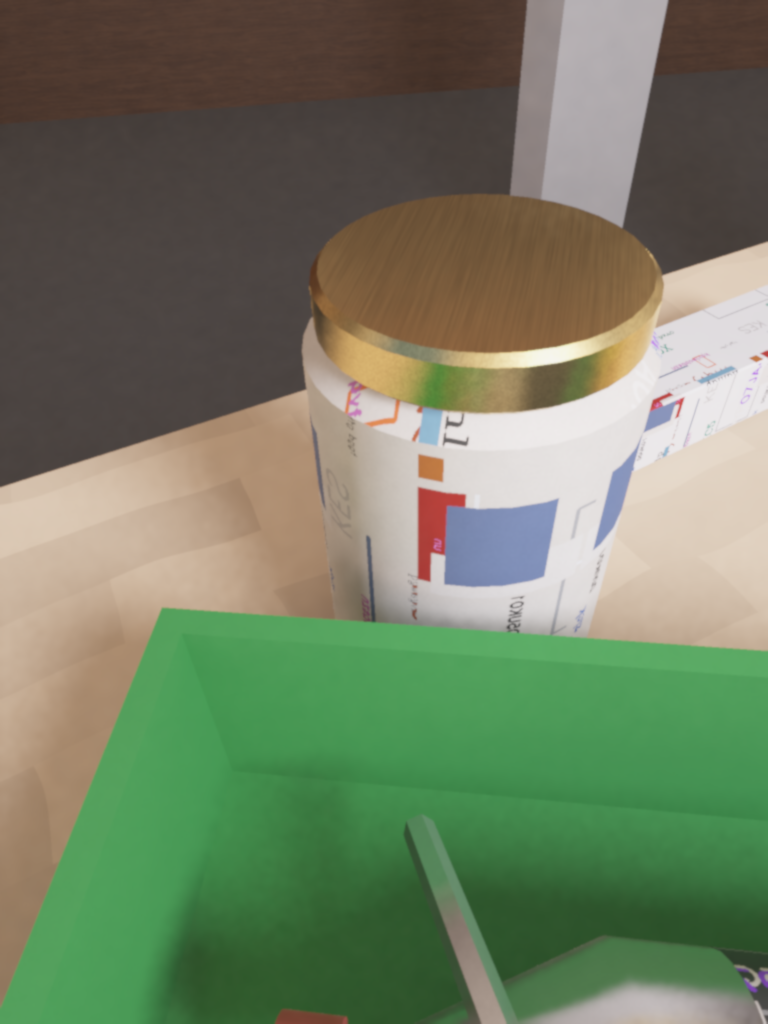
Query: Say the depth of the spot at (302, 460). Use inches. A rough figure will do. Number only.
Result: 13
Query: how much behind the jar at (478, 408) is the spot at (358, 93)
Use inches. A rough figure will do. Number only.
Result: 124
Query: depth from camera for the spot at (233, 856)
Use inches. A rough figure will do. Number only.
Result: 8
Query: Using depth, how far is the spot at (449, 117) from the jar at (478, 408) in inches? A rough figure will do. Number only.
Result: 132
